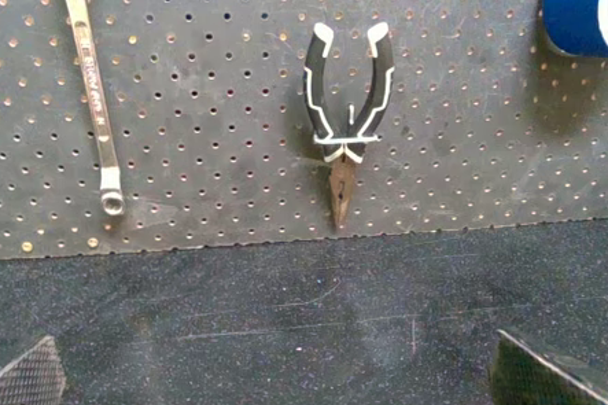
How much lateral travel brings the tool tip in line with the pegboard located at (534, 137)?
A. left by 208 mm
B. right by 208 mm
B.
To center the gripper on the pliers located at (342, 147), go left or right?
A. left
B. right
B.
How far in the gripper's pointing direction does the pliers located at (342, 147) lie beyond the fingertips?
A. 401 mm
B. 140 mm
C. 237 mm
C.
How much reach is still needed along the approach axis to get level with the pegboard located at (534, 137)?
A. 581 mm
B. 297 mm
B.
